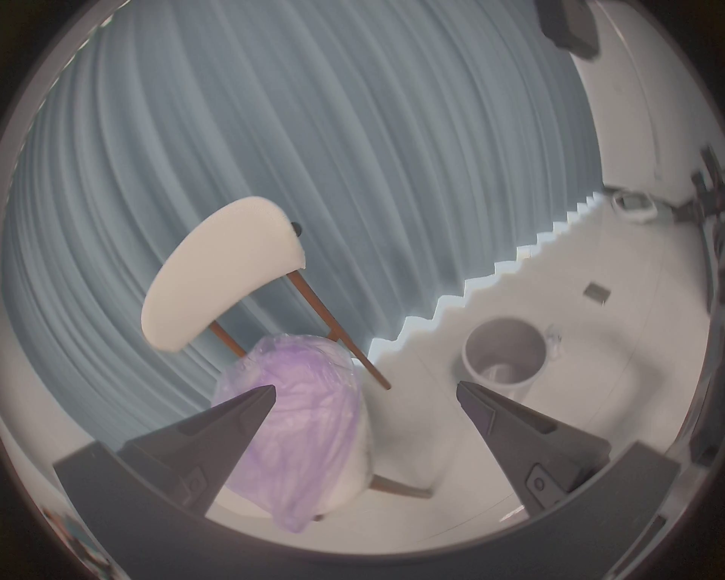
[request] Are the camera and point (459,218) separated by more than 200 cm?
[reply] no
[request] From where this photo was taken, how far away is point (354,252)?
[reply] 66.1 cm
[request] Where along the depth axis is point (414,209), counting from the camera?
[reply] 73.1 cm
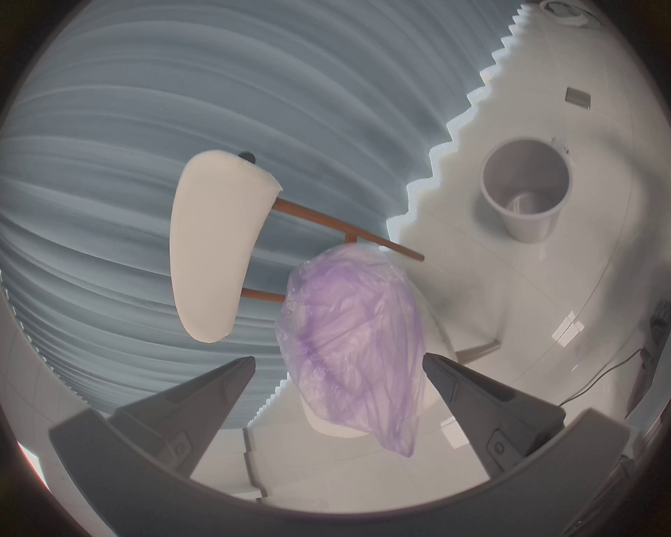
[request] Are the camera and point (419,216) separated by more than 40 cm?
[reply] yes
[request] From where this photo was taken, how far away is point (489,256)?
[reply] 48.0 cm
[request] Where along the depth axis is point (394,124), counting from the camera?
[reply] 54.8 cm
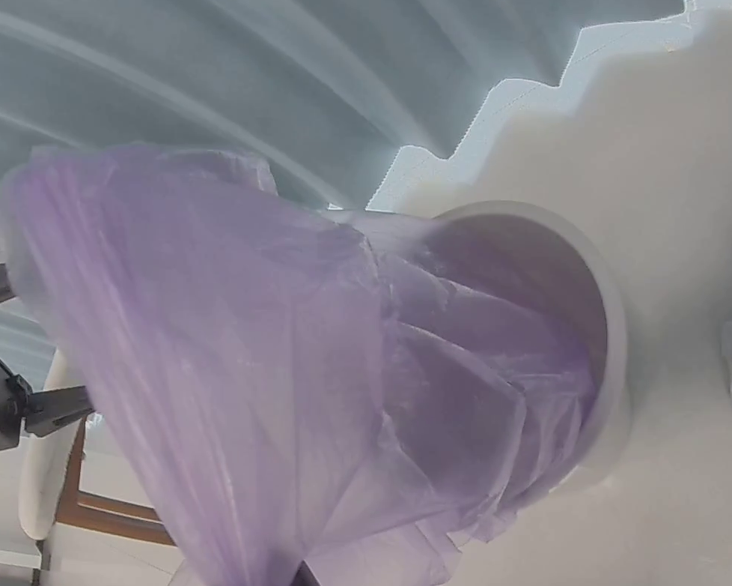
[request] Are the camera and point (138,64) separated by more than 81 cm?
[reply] no
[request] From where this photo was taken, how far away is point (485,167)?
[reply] 63.2 cm
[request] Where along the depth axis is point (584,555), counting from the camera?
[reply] 32.2 cm
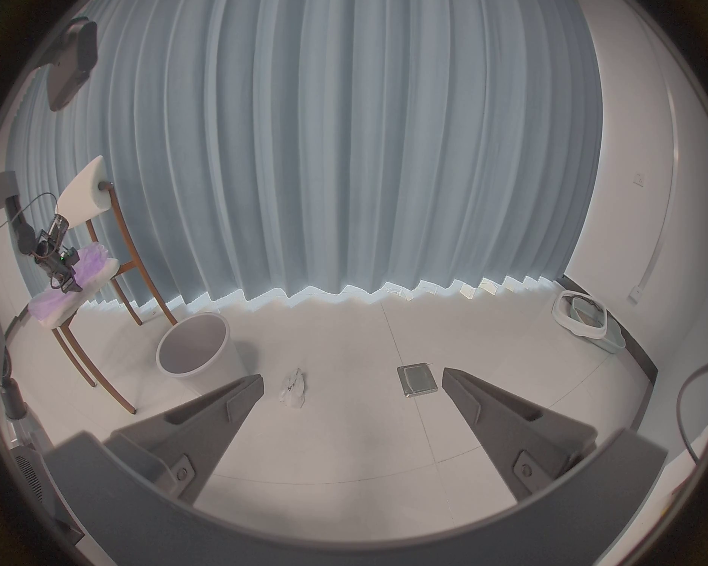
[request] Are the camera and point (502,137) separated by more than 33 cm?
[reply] yes
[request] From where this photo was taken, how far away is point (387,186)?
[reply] 68.8 cm
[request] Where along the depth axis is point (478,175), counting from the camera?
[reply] 63.5 cm
